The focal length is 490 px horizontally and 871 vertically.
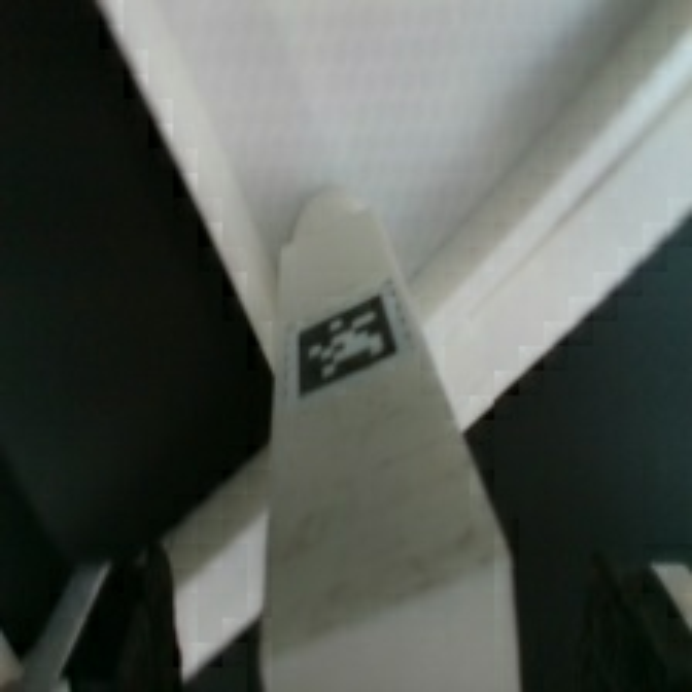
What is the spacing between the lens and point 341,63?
6.71 inches

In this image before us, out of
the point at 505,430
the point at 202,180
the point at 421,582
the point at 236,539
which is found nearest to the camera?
the point at 421,582

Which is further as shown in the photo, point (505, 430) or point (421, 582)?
point (505, 430)

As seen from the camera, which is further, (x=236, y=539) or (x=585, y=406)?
(x=585, y=406)

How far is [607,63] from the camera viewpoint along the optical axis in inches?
7.01

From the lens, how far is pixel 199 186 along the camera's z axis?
5.90 inches

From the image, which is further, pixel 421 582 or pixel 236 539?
pixel 236 539

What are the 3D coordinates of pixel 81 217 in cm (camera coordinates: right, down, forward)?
(-9.6, -2.5, 17.5)

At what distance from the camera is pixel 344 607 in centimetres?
6.2

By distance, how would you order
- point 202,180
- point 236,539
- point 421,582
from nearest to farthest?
point 421,582 < point 202,180 < point 236,539

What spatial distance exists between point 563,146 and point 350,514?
13.1 centimetres

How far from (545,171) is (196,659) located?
16.1cm

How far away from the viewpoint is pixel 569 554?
0.228m

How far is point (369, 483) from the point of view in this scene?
7.6 cm

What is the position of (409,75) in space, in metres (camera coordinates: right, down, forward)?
(0.021, -0.053, 0.173)

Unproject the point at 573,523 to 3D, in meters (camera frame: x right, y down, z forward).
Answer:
(0.101, 0.047, 0.224)

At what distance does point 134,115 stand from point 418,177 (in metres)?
0.101

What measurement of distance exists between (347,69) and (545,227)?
74mm

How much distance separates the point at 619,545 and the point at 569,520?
2.8 centimetres

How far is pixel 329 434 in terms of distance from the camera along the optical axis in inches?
3.44

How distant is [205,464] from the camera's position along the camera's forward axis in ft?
0.660

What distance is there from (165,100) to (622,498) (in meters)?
0.211

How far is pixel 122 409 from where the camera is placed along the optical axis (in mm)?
193
